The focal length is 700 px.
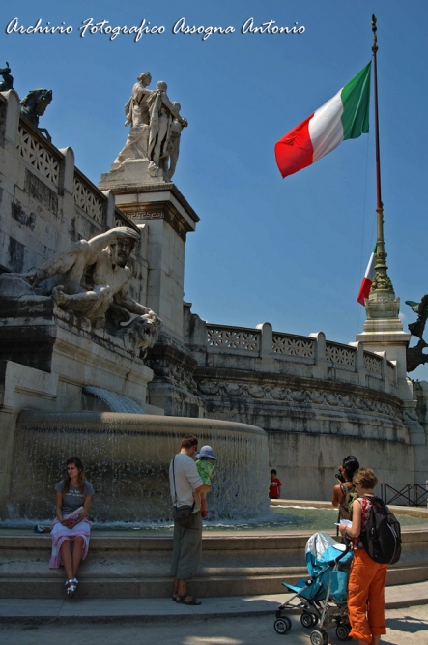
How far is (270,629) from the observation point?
5.16 m

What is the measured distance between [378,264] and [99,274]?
2046 cm

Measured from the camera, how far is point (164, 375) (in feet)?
47.0

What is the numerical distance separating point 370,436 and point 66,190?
40.8 ft

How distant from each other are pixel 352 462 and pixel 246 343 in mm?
12068

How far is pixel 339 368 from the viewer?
20328mm

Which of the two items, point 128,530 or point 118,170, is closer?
point 128,530

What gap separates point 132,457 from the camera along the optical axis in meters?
7.68

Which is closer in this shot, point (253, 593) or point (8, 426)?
point (253, 593)

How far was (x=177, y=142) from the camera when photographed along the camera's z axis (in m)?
16.2

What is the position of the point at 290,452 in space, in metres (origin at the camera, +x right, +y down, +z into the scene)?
(1.98, 3.36, 18.04)

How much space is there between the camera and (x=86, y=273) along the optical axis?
10.3m

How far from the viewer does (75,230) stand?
39.3ft

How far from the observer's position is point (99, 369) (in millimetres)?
10022

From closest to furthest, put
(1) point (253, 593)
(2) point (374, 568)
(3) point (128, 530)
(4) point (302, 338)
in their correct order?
1. (2) point (374, 568)
2. (1) point (253, 593)
3. (3) point (128, 530)
4. (4) point (302, 338)

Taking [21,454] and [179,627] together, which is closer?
[179,627]

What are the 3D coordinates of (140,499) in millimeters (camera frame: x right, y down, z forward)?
(-816, 1965, 7736)

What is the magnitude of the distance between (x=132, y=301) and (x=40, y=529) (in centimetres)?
606

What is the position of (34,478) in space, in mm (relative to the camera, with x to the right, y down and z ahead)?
(-1952, 1690, 7566)

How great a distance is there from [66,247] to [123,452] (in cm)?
498

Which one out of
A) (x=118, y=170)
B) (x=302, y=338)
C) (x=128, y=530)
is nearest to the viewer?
(x=128, y=530)

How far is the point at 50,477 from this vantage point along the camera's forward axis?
7.56m

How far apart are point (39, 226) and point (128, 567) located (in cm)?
629
